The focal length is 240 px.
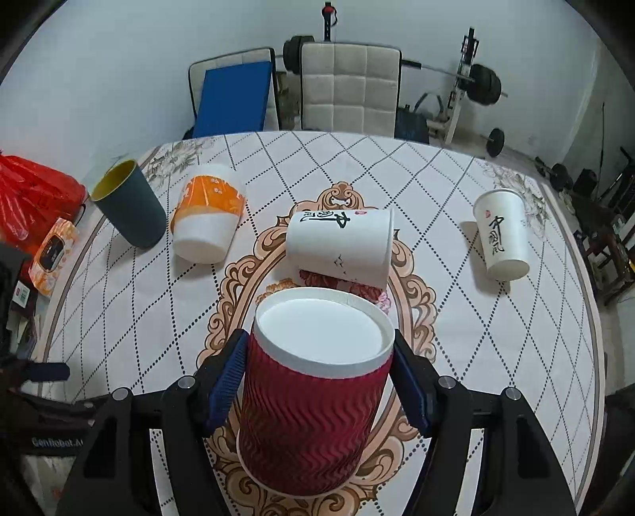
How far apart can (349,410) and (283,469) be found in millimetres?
50

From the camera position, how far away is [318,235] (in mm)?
200

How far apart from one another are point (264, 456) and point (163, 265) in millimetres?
252

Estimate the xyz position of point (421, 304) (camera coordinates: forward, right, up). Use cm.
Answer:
(22.3, 10.4, -3.5)

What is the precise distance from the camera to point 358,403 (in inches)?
3.35

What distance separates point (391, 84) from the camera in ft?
2.41

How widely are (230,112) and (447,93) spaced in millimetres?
1807

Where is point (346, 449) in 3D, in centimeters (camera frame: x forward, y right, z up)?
(8.8, 1.4, -8.2)

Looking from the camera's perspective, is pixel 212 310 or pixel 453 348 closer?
pixel 453 348

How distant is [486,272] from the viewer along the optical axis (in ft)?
0.78

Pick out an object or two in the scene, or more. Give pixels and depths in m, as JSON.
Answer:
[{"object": "white printed cup", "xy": [341, 246], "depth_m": 0.193}, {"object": "orange-and-white cup", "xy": [206, 216], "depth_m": 0.212}, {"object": "red ribbed paper cup", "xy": [313, 412], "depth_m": 0.081}, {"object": "dark green cup", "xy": [127, 206], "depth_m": 0.211}]

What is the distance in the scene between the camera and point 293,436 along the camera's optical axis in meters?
0.08

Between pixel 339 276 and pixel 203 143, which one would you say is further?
pixel 203 143

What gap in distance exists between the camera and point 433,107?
1580mm

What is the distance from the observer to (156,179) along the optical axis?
0.36 meters

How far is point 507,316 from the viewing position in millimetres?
207

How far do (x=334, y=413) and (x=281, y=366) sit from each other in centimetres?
2.8
